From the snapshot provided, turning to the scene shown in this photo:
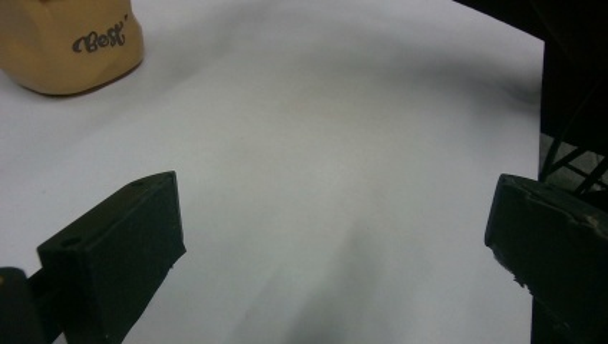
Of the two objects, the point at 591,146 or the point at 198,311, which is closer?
the point at 198,311

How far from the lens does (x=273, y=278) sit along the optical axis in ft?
0.484

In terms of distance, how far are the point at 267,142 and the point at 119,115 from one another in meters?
0.093

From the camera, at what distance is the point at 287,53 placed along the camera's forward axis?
0.914 ft

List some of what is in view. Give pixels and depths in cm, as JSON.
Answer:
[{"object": "cup", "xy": [68, 43], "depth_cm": 17.2}]

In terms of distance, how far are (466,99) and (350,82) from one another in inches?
4.55

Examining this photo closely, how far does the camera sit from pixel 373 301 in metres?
0.150

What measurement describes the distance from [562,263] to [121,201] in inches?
3.84

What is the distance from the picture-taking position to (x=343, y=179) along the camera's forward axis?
19.7 centimetres

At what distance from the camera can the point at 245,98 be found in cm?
22.8

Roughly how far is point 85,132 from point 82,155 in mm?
18

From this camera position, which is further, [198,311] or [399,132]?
[399,132]

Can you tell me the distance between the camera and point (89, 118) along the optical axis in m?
0.187

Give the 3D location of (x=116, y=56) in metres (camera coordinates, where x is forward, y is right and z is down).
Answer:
(0.199, -0.121, -0.075)

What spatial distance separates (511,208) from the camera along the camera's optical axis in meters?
0.076

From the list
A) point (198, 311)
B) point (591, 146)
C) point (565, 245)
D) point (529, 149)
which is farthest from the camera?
point (591, 146)

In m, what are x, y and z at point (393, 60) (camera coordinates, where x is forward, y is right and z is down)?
(0.311, 0.090, -0.112)

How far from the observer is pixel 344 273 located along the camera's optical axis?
0.514 feet
